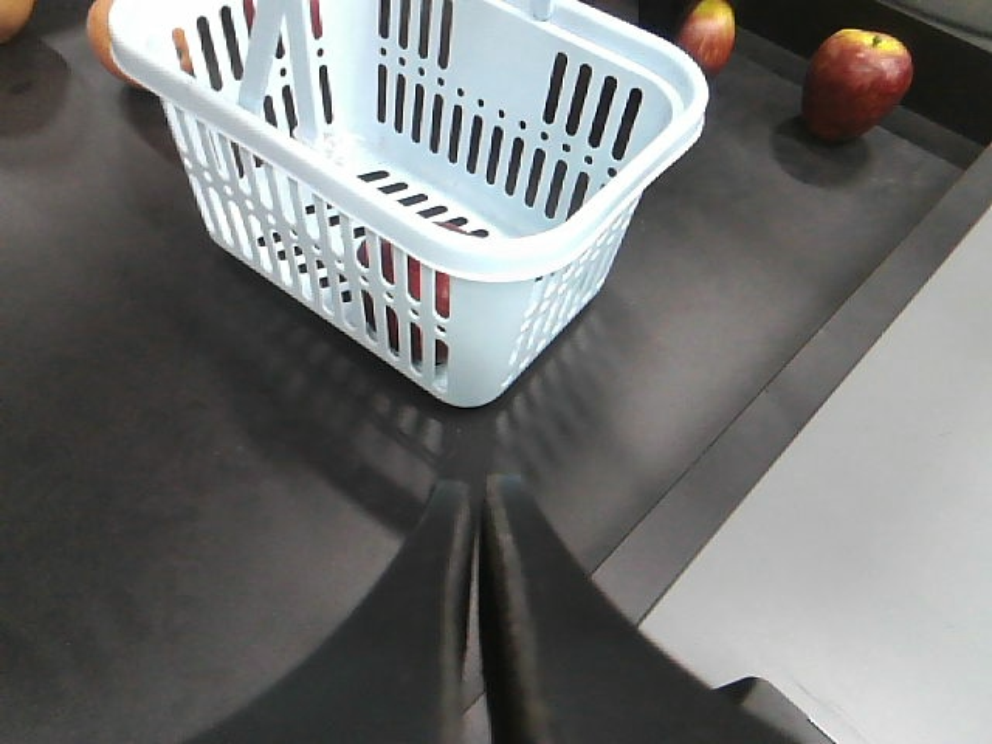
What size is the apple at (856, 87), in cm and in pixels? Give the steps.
Real size ≈ 7.0 cm
Endpoints: (818, 49), (884, 115)
Size in pixels = √((884 − 818)² + (115 − 49)²) = 93 px
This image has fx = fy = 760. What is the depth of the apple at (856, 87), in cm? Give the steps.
Depth = focal length × real size ÷ size in pixels = 760 × 7.0 ÷ 93 = 57.2 cm
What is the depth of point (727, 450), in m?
0.36
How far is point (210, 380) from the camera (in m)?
0.42
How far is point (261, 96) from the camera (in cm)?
34.6
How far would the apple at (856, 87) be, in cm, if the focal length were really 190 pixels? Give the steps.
Depth = focal length × real size ÷ size in pixels = 190 × 7.0 ÷ 93 = 14.3 cm
